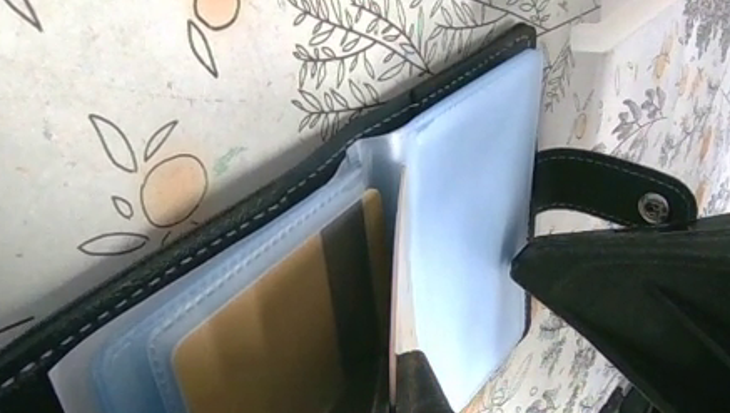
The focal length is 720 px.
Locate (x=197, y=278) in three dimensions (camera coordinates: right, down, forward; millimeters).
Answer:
(-24, 11, 106)

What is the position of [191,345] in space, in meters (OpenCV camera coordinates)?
(-0.025, 0.020, 0.102)

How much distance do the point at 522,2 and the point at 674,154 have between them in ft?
0.694

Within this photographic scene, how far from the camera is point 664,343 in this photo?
0.640ft

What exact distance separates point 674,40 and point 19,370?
308 mm

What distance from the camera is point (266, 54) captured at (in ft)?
0.405

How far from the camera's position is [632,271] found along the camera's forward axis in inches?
7.49

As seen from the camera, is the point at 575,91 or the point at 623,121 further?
the point at 623,121

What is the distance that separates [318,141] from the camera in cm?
13.8

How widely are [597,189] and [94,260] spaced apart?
15.3 centimetres

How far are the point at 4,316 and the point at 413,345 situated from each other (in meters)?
0.095

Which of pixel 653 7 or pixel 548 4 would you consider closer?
pixel 653 7

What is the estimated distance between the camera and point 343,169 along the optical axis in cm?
13.7

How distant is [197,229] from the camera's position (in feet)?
0.384

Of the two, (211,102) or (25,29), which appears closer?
(25,29)

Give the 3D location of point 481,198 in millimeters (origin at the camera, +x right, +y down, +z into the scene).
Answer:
(31, -2, 187)

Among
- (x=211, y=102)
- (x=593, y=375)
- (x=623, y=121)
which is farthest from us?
(x=593, y=375)

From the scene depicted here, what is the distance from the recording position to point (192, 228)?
0.117 meters

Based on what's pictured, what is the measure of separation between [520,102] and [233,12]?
0.098 metres

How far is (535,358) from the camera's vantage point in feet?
0.867

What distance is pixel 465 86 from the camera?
0.557ft

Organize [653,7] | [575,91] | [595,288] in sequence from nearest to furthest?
[653,7], [595,288], [575,91]

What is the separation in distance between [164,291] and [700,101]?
36.5 centimetres
